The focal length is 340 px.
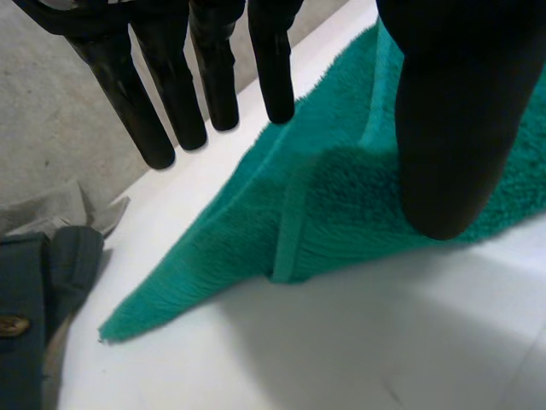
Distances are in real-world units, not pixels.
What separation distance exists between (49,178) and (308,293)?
0.483 meters

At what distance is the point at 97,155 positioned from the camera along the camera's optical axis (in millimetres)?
506

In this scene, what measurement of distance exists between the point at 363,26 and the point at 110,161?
41.3 cm

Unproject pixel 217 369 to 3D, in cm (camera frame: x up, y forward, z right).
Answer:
(-6.7, 13.9, -2.3)

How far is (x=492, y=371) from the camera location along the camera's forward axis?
0.087 metres

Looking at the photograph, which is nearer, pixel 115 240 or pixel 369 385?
pixel 369 385

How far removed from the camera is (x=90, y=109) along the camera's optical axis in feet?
1.610

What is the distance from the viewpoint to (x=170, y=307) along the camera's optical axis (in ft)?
0.592

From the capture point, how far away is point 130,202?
1.485 feet

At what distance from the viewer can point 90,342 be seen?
215mm

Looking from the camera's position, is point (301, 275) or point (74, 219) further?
point (74, 219)

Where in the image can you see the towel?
[342, 196]

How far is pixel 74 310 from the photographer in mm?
261

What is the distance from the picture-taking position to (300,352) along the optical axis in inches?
4.86

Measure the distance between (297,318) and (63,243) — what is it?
230 millimetres

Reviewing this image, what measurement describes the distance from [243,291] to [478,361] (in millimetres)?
105

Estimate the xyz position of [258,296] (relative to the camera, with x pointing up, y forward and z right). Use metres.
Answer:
(-0.042, 0.159, -0.007)

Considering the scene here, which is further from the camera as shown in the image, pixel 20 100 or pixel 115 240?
pixel 20 100
